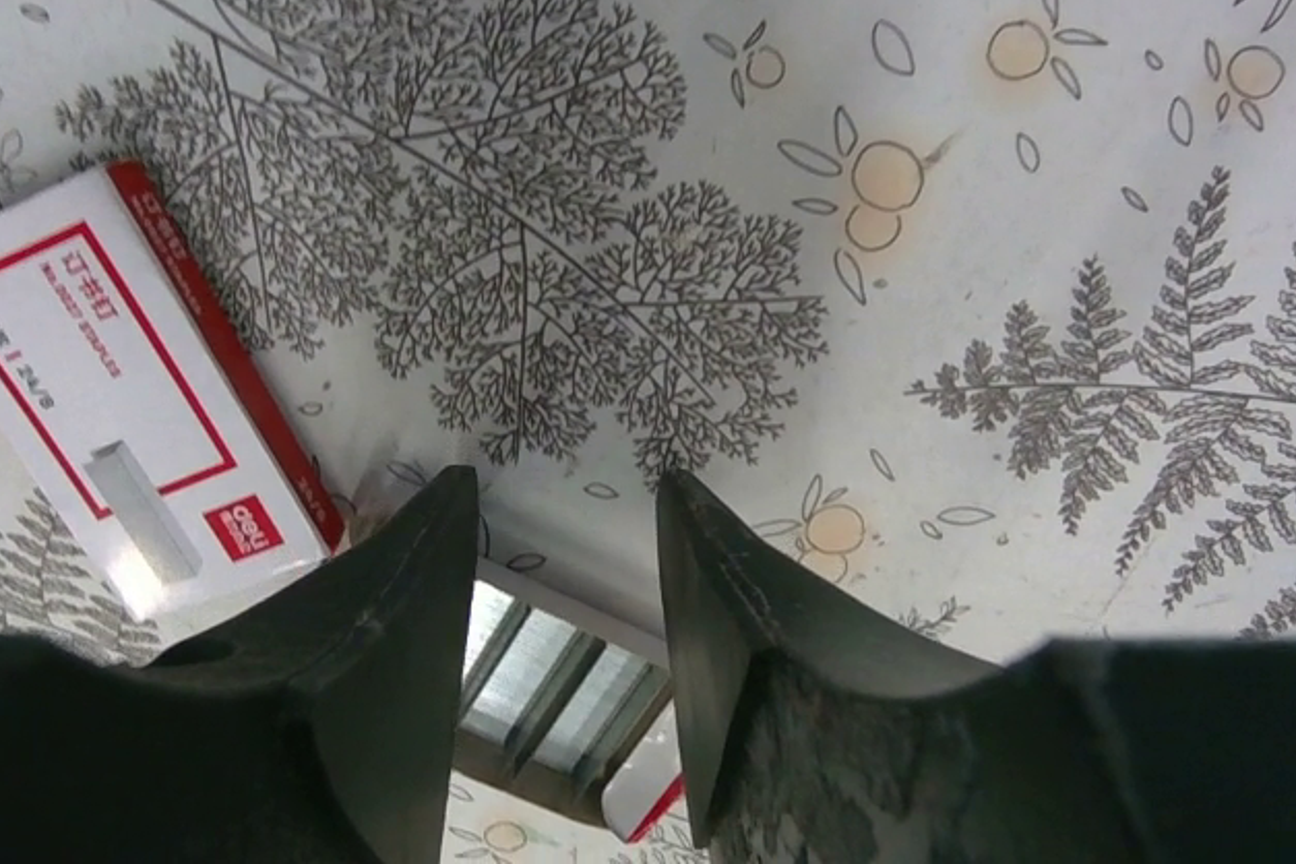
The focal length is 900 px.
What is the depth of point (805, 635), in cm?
7.8
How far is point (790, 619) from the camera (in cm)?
8.3
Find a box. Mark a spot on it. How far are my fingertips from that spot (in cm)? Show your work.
Where the fingertips would meet: at (565, 488), depth: about 14.9 cm
Box: at (60, 294), depth: about 12.9 cm
Ahead = object depth - fingertip depth = 12.9 - 14.9 = -2.0 cm
Right of the fingertips: about -7.3 cm
Down from the fingertips: about -3.0 cm
Straight-line distance = sqrt(ahead^2 + right^2 + down^2) = sqrt((-2.0)^2 + (-7.3)^2 + (-3.0)^2) = 8.1 cm
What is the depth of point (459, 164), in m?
0.13
